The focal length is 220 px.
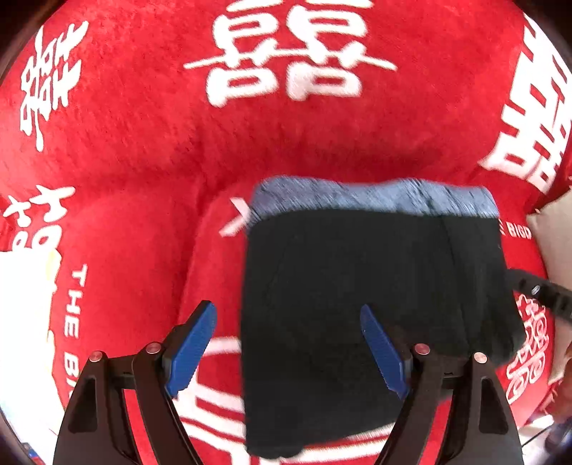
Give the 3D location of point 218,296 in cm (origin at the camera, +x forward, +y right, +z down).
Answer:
(21.8, -7.2, 5.5)

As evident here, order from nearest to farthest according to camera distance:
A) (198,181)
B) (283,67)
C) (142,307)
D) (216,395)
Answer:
(283,67) < (216,395) < (142,307) < (198,181)

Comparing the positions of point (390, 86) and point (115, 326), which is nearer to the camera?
point (390, 86)

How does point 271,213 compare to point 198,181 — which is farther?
point 198,181

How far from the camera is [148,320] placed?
0.666ft

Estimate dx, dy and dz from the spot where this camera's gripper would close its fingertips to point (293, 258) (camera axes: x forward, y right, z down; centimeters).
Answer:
(2.1, 0.4, -2.5)

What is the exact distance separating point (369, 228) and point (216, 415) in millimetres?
224

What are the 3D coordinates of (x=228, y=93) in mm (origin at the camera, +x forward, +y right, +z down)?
(159, -53, -135)

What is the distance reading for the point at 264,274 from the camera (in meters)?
0.149

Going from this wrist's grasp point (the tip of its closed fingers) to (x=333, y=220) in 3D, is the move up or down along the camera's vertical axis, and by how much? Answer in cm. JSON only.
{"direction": "up", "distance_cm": 5.2}

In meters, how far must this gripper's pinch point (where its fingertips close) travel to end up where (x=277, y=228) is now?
0.055

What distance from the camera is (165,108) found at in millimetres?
165

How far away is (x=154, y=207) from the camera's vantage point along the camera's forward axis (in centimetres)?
25.5

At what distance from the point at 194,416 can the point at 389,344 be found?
21.5 cm

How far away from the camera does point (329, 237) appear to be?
155mm

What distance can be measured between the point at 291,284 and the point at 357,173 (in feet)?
0.572

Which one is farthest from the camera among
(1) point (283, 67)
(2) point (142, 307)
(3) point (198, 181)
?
(3) point (198, 181)

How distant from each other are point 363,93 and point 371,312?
181mm

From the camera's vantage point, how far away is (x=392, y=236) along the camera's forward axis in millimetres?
157

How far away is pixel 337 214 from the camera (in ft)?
0.527

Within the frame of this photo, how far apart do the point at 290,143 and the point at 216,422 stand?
297 mm

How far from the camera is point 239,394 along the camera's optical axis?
168 millimetres

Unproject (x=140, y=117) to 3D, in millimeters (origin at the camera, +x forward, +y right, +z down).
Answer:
(166, -156, -134)

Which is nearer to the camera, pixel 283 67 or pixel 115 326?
pixel 283 67

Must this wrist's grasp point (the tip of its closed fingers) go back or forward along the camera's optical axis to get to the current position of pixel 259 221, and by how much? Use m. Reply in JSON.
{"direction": "forward", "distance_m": 0.032}

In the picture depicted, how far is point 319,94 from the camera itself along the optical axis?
0.532 feet

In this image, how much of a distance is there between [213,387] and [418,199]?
0.260 m
